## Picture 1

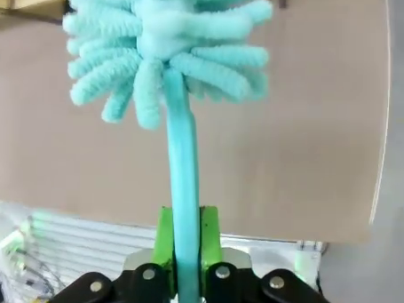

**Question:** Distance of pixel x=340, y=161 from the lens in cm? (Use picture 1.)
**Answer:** 50.8 cm

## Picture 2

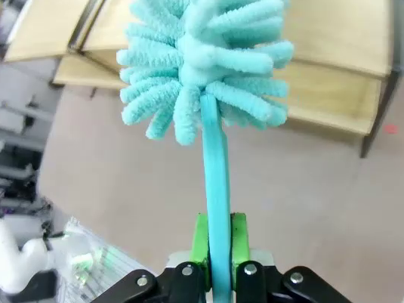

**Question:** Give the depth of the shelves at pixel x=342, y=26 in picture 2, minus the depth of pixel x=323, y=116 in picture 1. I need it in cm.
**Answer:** -29.2 cm

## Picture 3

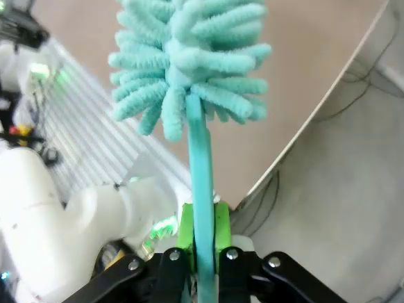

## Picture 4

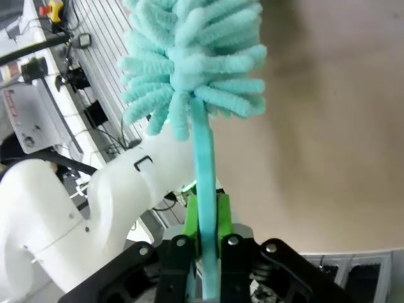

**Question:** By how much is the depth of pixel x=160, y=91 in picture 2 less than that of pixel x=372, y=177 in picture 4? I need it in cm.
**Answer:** 5.2 cm

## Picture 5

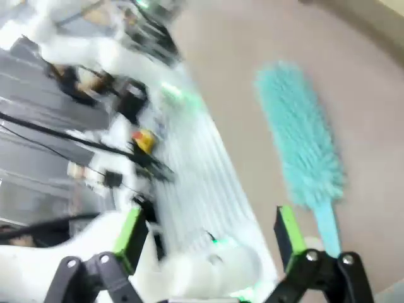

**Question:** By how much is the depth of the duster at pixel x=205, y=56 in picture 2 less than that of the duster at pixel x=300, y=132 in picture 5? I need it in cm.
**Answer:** 28.1 cm

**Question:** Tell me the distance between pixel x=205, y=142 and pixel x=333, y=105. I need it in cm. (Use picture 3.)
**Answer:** 123.7 cm

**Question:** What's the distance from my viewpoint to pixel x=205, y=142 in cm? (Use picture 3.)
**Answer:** 11.3 cm

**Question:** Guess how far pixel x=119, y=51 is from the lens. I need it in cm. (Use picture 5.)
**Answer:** 77.3 cm

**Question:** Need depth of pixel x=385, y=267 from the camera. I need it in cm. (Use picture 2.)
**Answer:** 40.1 cm

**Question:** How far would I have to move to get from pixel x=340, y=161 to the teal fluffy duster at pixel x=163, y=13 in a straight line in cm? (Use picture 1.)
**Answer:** 48.0 cm

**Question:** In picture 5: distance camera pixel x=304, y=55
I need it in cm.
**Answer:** 43.2 cm

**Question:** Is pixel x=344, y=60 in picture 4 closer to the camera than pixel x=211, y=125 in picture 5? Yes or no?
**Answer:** Yes

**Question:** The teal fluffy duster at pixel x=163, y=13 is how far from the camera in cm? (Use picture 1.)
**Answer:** 10.3 cm

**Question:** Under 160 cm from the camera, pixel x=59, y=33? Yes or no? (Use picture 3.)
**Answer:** Yes

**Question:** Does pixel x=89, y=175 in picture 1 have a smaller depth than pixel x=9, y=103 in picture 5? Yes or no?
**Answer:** Yes

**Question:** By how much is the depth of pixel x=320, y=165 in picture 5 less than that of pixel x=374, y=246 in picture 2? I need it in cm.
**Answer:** 7.7 cm

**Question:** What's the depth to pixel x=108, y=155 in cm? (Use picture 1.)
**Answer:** 59.5 cm

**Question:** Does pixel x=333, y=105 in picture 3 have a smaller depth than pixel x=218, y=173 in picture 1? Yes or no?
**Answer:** No

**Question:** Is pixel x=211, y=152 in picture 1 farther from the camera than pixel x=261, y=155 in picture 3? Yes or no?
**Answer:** Yes

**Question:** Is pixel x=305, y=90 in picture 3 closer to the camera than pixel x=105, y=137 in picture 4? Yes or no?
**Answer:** Yes

